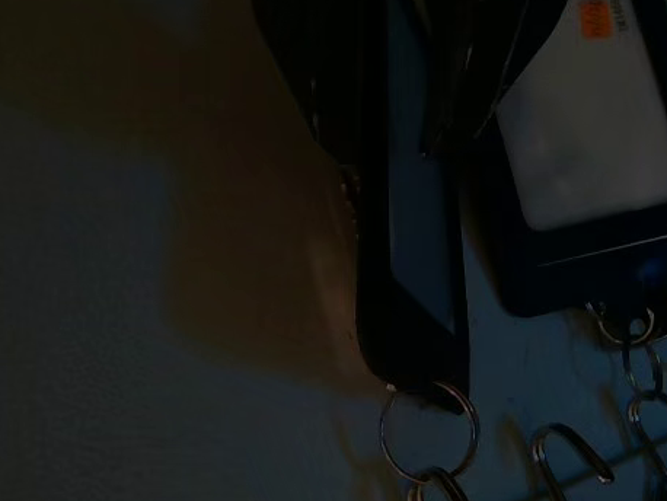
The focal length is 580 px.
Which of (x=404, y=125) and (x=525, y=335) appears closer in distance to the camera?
(x=404, y=125)

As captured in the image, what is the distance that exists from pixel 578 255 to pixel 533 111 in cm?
4.1

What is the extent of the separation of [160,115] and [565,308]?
0.375 feet

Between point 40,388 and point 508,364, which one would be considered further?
point 508,364

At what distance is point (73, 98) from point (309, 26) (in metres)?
0.063

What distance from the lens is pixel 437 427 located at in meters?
0.127

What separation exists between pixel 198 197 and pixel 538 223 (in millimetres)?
90

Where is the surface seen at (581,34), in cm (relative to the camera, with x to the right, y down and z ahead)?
(7.1, -6.2, 16.1)

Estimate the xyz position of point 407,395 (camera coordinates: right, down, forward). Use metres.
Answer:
(0.016, 0.031, 0.125)

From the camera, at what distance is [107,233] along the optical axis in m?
0.107

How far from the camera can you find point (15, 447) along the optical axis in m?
0.090

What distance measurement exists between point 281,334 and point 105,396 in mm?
34

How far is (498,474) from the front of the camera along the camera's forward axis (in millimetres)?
136

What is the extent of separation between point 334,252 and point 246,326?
0.088 feet

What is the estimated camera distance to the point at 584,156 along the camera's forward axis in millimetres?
158

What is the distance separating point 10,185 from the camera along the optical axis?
0.103m

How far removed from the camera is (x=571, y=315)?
165mm

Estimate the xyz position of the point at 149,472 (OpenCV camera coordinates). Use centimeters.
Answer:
(-3.1, 3.7, 9.8)

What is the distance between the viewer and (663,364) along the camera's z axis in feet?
0.583

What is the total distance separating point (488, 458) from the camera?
0.447 ft

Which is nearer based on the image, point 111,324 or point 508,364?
point 111,324
